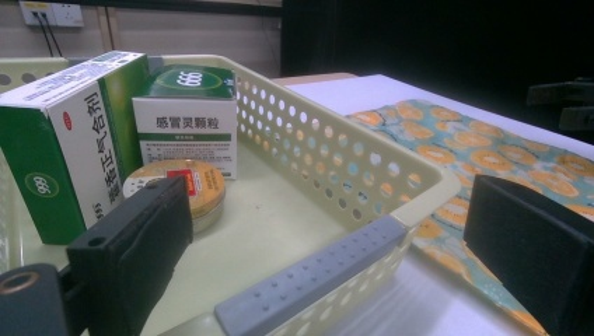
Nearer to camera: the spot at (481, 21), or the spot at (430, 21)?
The spot at (481, 21)
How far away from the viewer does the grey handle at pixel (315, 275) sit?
95 mm
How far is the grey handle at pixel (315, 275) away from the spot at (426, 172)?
109 mm
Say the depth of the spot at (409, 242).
182 mm
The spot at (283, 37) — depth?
1624 mm
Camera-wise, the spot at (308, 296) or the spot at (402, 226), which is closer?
The spot at (308, 296)
